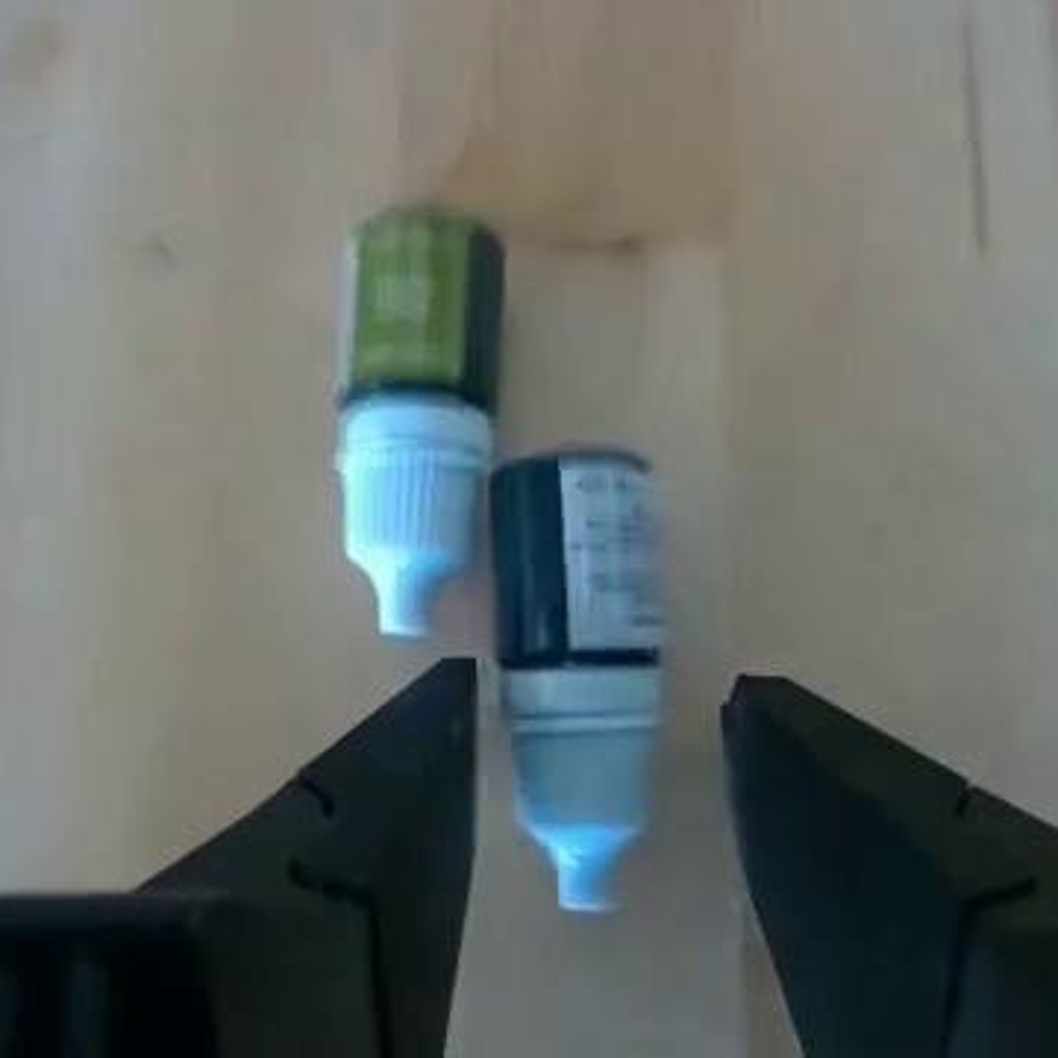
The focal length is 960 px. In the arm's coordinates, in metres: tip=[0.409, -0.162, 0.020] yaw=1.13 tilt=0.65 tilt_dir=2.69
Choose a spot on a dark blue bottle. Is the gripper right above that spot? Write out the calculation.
Dark blue bottle: pixel (571, 603)
Spot straight below the gripper: (607, 703)
Error right in the image ≈ -0.004 m
Error up in the image ≈ 0.010 m
Image right, in the arm's axes = (cos(yaw), sin(yaw)) = (cos(1.13), sin(1.13)) = (0.427, 0.904)
Image up, in the arm's axes = (-sin(yaw), cos(yaw)) = (-0.904, 0.427)
Move = error right * image right + error up * image up = -0.004 * (0.427, 0.904) + 0.010 * (-0.904, 0.427) = (-0.011, 0.001) m
New position = tip + move = (0.409, -0.162) + (-0.011, 0.001) = (0.398, -0.161) m
Distance to move = sqrt((-0.011)^2 + 0.001^2) = 0.011 m
Lined up (within 0.02 m)? 0.011 < 0.02, so yes
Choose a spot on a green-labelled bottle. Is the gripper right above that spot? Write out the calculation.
Green-labelled bottle: pixel (412, 339)
Spot straight below the gripper: (607, 703)
Error right in the image ≈ -0.023 m
Error up in the image ≈ 0.043 m
Image right, in the arm's axes = (cos(yaw), sin(yaw)) = (cos(1.13), sin(1.13)) = (0.427, 0.904)
Image up, in the arm's axes = (-sin(yaw), cos(yaw)) = (-0.904, 0.427)
Move = error right * image right + error up * image up = -0.023 * (0.427, 0.904) + 0.043 * (-0.904, 0.427) = (-0.049, -0.002) m
New position = tip + move = (0.409, -0.162) + (-0.049, -0.002) = (0.360, -0.164) m
Distance to move = sqrt((-0.049)^2 + (-0.002)^2) = 0.049 m
Lined up (within 0.02 m)? 0.049 >= 0.02, so no
